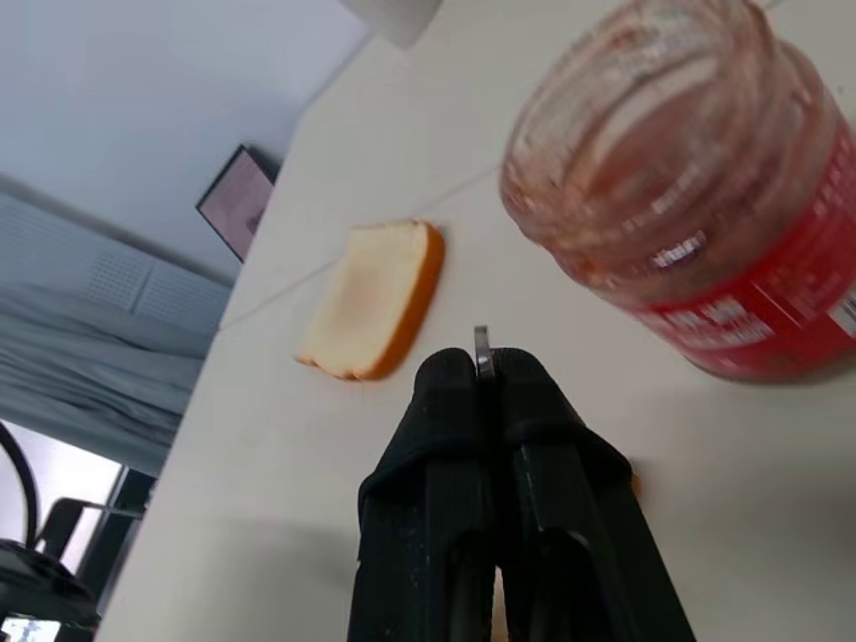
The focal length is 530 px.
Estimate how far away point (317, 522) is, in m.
0.292
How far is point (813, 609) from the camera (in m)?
0.111
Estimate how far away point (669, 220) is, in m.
0.096
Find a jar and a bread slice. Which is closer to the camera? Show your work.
Jar: pixel (693, 174), depth ≈ 9.3 cm
Bread slice: pixel (367, 321), depth ≈ 31.8 cm
Depths: 9.3 < 31.8
Closer: jar
